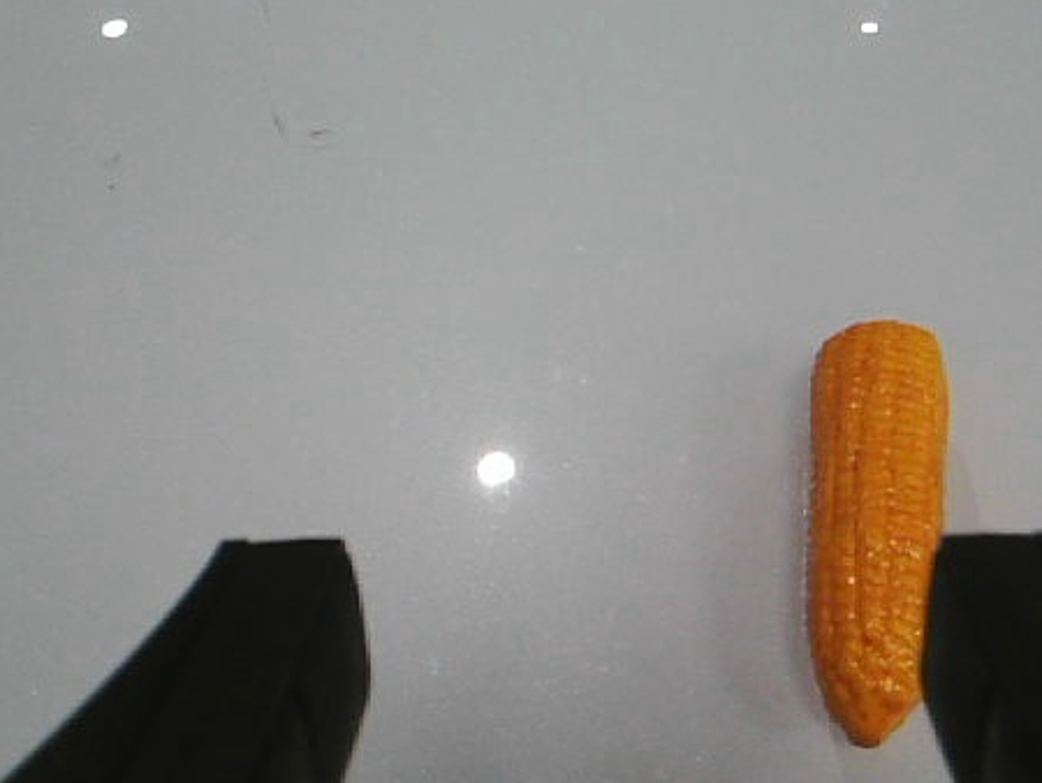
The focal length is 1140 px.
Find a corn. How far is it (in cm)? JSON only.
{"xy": [878, 376], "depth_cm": 36.1}
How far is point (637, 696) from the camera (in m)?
0.346
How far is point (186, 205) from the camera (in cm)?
49.3
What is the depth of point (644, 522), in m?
0.382
